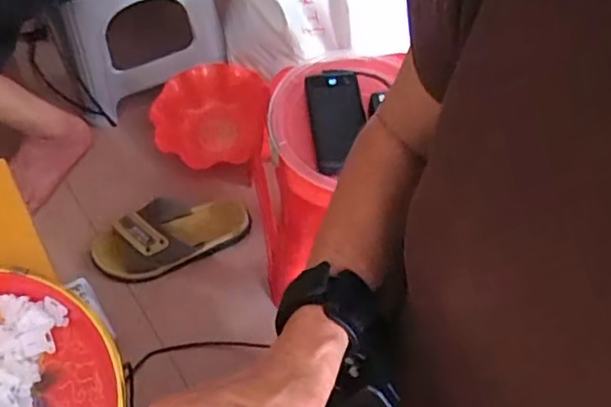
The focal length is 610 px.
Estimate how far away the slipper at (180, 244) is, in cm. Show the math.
Edges: (94, 266), (241, 201)
Real size across the line of sight ≈ 27.4 cm
Size in the image = √((241 - 94)² + (266 - 201)²) = 161 px
Distance from the camera = focal length · real size / size in the image = 610 · 27.4 / 161 = 103.8 cm
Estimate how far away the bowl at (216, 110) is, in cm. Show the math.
Edges: (149, 114), (266, 114)
Real size across the line of sight ≈ 23.1 cm
Size in the image = 266 - 149 = 117 px
Distance from the camera = focal length · real size / size in the image = 610 · 23.1 / 117 = 120.4 cm
